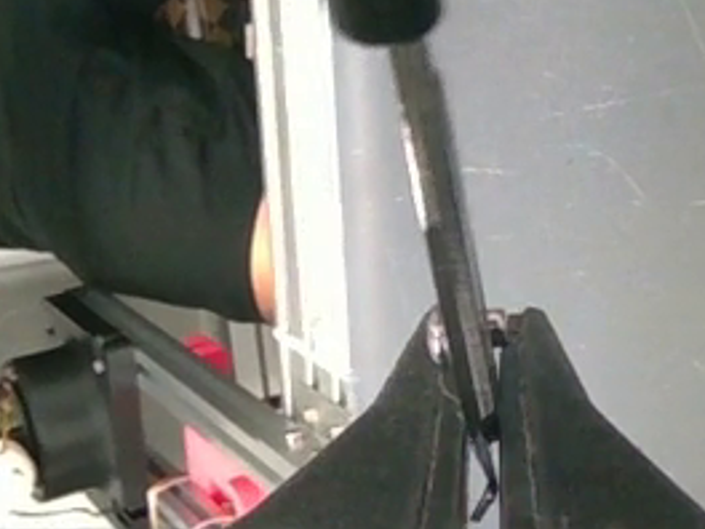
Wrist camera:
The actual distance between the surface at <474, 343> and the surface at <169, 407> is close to 76.7 cm.
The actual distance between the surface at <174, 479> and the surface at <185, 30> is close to 36.2 cm.
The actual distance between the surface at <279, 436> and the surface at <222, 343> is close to 19.9 cm.
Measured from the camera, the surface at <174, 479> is 90.2 cm away.
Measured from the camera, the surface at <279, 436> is 72.7 cm away.
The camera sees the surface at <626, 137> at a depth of 40.3 cm.
